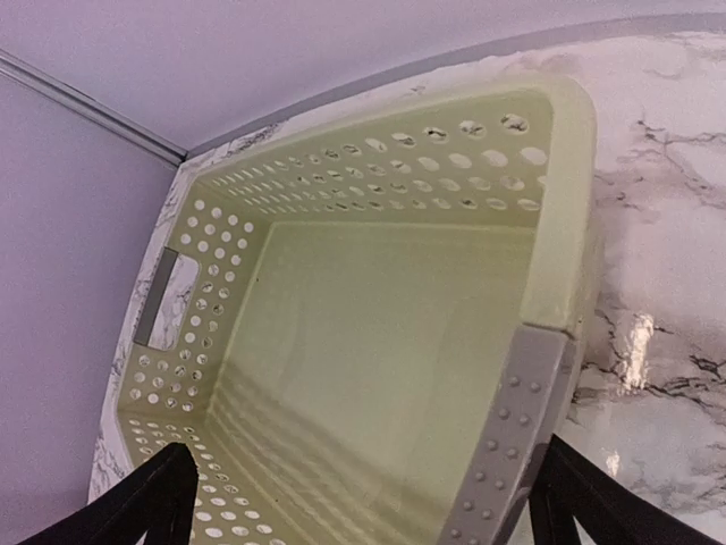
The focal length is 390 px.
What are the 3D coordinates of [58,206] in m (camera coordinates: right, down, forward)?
(-0.501, -0.108, 0.525)

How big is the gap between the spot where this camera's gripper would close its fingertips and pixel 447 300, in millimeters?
111

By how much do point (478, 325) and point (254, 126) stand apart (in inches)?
15.64

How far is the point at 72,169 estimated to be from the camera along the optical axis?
53.8 cm

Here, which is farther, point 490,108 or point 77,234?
point 77,234

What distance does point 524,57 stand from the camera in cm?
21.8

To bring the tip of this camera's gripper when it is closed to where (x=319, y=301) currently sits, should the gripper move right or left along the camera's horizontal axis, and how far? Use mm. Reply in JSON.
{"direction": "left", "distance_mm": 25}

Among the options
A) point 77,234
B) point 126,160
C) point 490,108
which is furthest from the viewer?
point 126,160

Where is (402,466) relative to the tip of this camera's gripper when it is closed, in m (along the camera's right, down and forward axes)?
(0.021, 0.045, 0.080)

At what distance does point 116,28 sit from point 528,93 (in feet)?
1.56

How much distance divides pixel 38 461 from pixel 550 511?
78.1cm

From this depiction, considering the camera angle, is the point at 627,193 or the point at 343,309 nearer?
the point at 627,193

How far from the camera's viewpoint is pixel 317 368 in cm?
23.6

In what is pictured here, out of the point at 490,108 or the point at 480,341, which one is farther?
the point at 480,341

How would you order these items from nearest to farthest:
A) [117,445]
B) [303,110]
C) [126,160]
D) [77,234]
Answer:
[303,110] < [117,445] < [77,234] < [126,160]

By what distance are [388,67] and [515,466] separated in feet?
1.14

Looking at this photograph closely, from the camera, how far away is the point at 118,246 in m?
0.61

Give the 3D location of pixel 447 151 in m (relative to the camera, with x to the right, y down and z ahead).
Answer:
(0.037, -0.047, 0.149)

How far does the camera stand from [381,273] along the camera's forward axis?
0.23 m

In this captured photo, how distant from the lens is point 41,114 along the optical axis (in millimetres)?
485

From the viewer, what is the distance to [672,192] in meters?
0.14

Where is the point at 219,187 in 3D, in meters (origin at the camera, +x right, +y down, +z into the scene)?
(-0.106, -0.064, 0.290)

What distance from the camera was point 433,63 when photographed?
27.8 centimetres

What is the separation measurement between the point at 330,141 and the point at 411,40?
0.608 feet

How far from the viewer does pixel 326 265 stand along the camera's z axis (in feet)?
0.86

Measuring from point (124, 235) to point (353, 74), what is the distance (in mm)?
502

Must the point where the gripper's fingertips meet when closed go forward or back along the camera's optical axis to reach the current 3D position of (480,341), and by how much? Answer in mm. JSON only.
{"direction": "forward", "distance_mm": 77}
